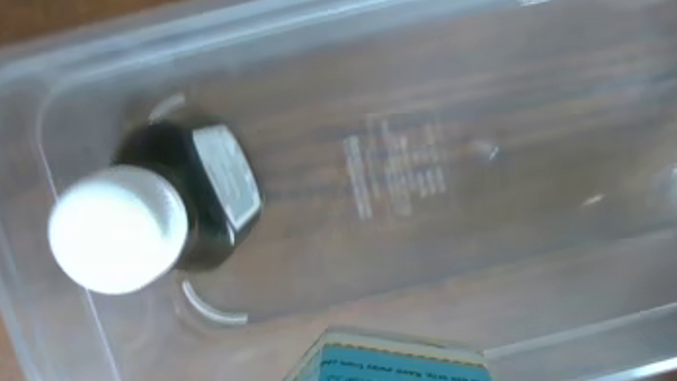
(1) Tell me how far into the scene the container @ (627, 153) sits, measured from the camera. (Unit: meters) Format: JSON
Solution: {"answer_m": 0.280}
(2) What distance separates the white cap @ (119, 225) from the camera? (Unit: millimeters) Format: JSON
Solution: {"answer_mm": 157}
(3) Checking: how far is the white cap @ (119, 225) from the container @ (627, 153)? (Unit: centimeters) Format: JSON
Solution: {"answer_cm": 21.4}
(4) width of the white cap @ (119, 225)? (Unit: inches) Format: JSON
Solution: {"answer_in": 1.3}
